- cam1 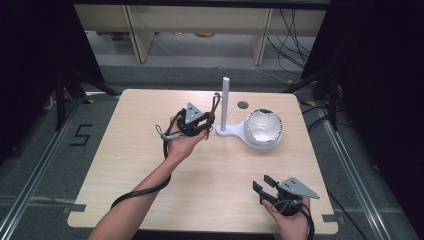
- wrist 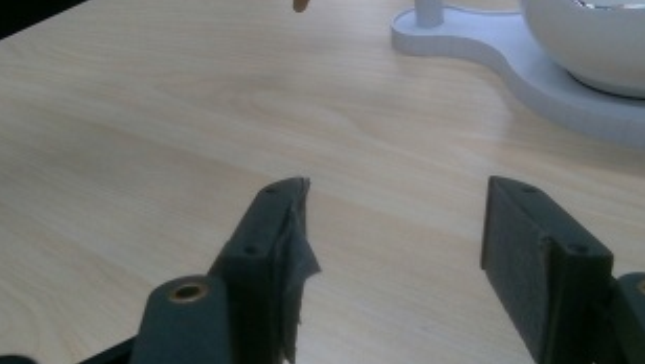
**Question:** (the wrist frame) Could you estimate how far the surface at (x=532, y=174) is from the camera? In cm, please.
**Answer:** Roughly 21.2 centimetres.

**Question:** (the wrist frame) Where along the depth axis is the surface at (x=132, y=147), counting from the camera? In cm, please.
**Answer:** Roughly 30.2 centimetres.

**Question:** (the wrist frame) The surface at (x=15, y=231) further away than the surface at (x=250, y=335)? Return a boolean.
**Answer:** True

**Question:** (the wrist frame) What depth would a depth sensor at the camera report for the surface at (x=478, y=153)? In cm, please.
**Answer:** Roughly 23.1 centimetres.

